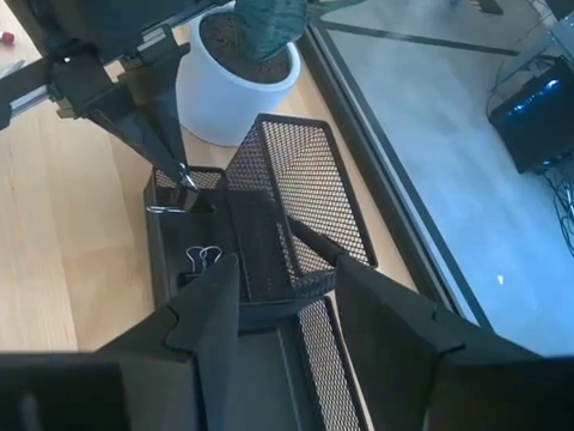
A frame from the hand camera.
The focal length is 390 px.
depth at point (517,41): 3.43 meters
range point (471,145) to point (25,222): 2.53 meters
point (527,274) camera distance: 2.03 meters
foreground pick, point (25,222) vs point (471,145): point (25,222)
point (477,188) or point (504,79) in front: point (477,188)
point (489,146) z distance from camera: 2.48 meters
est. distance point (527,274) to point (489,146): 0.85 meters
